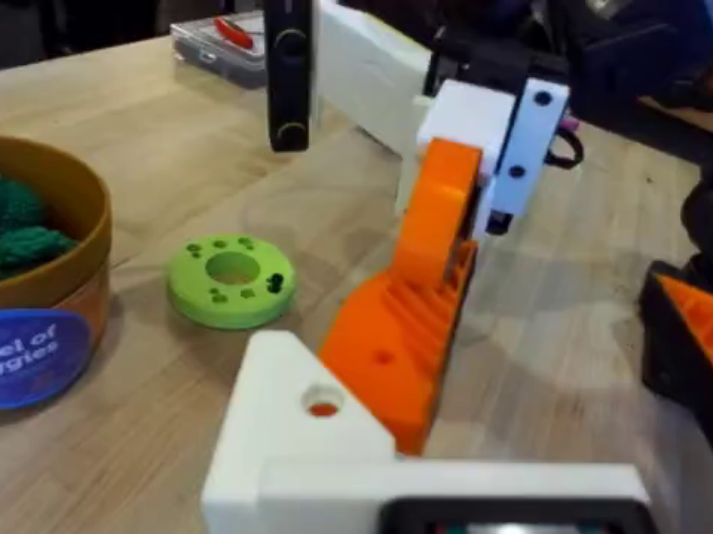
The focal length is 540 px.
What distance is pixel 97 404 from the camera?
1.021 feet

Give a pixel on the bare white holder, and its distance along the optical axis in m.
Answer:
(291, 445), 0.093 m

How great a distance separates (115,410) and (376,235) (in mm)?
268

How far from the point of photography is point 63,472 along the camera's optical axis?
0.912 feet

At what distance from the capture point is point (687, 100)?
180.9cm

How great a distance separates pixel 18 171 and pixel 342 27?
0.206 metres

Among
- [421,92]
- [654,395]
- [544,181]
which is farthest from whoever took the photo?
[544,181]

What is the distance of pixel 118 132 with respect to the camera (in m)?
0.549

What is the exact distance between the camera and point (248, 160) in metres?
0.561

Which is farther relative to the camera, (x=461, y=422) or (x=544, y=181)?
(x=544, y=181)

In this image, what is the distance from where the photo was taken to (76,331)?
28.8 centimetres

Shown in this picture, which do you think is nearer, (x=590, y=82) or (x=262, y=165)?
(x=590, y=82)

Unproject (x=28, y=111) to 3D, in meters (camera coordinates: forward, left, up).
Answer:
(0.545, 0.315, 0.150)

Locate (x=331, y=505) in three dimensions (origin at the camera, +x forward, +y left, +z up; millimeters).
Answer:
(82, 4, -36)

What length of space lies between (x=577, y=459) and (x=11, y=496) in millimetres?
317

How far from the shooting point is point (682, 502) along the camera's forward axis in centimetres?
33.3

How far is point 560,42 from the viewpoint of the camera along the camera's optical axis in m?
0.320

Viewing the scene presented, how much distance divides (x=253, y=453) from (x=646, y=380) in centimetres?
40.5
